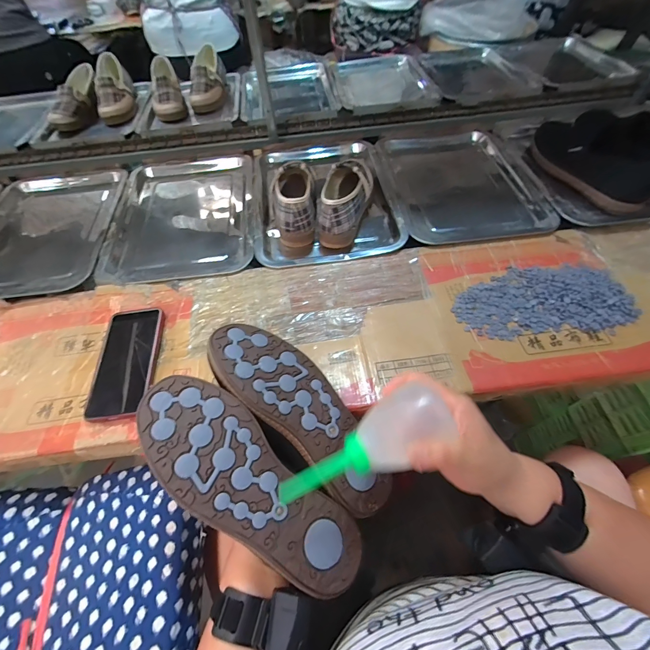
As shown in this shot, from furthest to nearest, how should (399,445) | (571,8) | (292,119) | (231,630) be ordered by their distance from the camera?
(571,8), (292,119), (231,630), (399,445)

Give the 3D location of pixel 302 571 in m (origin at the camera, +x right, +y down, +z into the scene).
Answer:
(-0.020, 0.220, 0.287)

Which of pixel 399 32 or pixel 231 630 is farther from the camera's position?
pixel 399 32

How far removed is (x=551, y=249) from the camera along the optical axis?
546 mm

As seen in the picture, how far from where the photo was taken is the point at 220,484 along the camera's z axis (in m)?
0.297

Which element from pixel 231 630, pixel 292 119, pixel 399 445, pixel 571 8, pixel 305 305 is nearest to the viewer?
pixel 399 445

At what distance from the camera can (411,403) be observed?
0.959ft

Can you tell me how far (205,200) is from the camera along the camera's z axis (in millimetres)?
675

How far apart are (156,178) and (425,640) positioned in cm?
86.0

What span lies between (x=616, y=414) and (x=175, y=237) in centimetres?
92.1

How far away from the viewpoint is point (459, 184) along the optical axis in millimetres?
682

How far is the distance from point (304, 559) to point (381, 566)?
2.262 ft

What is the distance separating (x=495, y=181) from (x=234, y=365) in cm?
66.4

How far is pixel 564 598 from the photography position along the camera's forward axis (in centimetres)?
23.9

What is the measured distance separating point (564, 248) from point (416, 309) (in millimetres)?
299

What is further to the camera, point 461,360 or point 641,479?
point 641,479

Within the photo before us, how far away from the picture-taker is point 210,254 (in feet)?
1.917

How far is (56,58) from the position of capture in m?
1.451

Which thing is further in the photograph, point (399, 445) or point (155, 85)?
point (155, 85)

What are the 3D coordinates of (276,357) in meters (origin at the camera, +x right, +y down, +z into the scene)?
(-0.058, 0.038, 0.382)

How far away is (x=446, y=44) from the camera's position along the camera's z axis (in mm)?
1374

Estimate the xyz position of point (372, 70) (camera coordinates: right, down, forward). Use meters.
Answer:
(0.167, -0.888, 1.121)

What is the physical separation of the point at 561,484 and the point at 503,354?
7.40 inches
